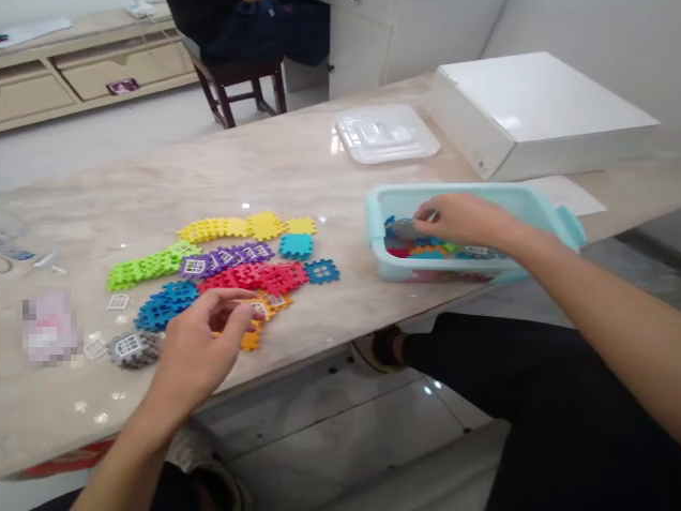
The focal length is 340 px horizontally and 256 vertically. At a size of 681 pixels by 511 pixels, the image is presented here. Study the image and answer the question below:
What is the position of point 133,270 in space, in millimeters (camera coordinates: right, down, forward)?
(-348, 35, 525)

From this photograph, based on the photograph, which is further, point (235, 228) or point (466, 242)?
point (235, 228)

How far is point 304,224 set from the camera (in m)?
0.620

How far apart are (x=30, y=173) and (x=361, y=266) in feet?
5.821

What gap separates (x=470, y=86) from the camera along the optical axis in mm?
688

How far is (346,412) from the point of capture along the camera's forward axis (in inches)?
34.00

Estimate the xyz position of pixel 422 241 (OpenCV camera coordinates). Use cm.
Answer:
(12.8, -3.2, 58.6)

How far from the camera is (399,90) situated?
35.97 inches

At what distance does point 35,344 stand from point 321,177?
64.6 centimetres

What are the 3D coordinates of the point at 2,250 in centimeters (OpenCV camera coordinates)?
(-55.2, -0.6, 46.4)

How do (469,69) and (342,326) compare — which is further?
(469,69)

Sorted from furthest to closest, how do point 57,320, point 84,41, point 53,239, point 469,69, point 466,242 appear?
point 84,41 → point 469,69 → point 53,239 → point 57,320 → point 466,242

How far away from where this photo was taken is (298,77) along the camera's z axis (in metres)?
1.718

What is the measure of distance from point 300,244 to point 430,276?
0.211 meters

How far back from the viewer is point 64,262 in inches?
21.69

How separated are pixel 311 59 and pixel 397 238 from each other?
40.14 inches

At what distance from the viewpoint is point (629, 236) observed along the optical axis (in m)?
1.251

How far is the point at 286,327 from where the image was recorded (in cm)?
52.0

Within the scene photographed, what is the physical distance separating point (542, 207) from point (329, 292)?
33.7 centimetres

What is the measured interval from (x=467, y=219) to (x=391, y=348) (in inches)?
16.42

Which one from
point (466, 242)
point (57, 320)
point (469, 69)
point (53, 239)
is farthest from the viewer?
point (469, 69)

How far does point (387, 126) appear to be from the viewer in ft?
2.623

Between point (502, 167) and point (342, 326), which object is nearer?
point (342, 326)
